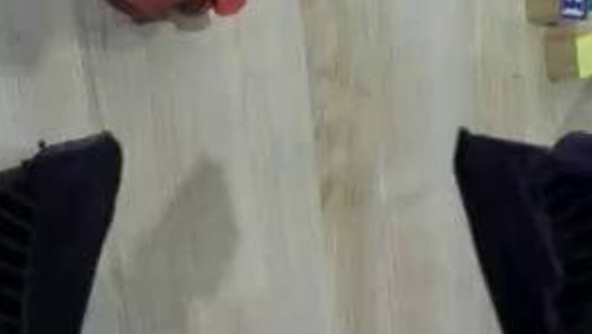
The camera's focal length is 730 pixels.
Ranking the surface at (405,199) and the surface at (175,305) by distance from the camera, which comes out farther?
The surface at (405,199) is further away.
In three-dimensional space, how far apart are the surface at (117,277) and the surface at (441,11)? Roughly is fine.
I'd say 0.27 m.
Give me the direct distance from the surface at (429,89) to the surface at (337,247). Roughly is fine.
About 0.12 m, straight-line.
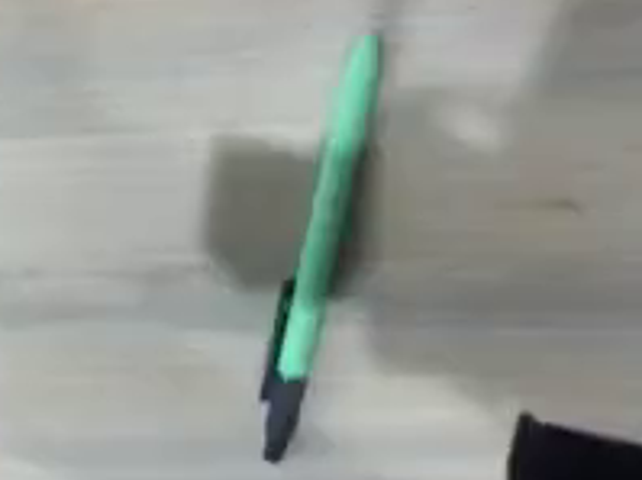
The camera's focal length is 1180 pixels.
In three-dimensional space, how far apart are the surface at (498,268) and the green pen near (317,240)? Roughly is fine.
I'd say 0.06 m.
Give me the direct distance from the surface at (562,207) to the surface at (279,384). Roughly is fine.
About 0.11 m, straight-line.
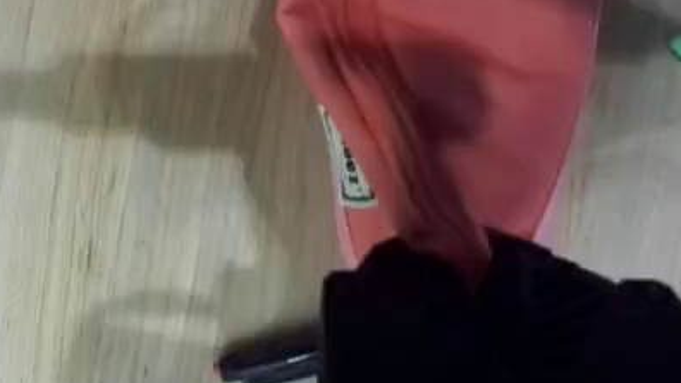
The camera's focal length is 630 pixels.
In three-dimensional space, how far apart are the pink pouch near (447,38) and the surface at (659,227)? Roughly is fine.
I'd say 0.14 m.
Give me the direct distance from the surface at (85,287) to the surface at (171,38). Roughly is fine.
About 0.10 m, straight-line.
